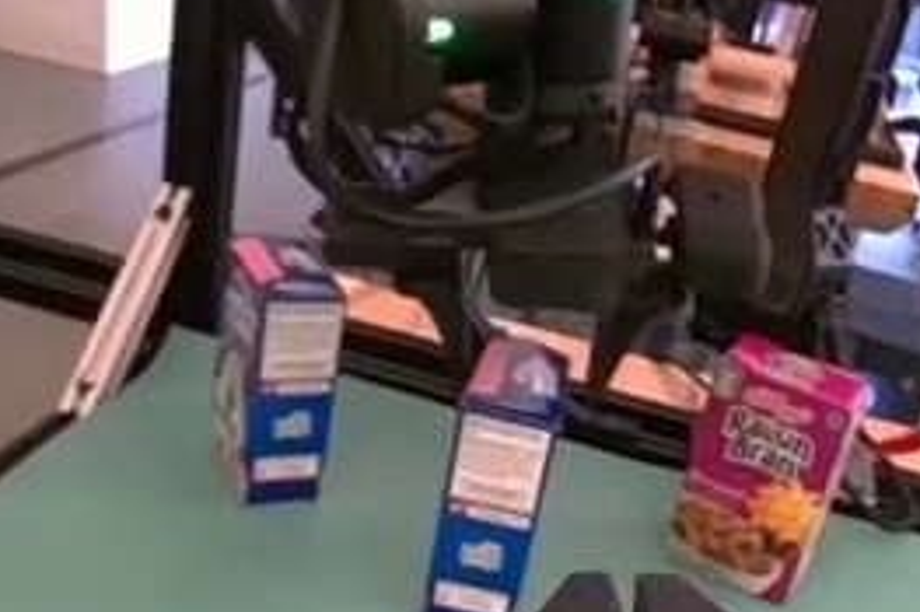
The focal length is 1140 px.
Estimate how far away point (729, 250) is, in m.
0.487
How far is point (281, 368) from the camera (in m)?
0.557
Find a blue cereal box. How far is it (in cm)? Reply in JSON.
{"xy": [519, 389], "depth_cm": 48.8}
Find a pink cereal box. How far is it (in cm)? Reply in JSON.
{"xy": [774, 428], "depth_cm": 57.1}
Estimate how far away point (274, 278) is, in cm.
54.7
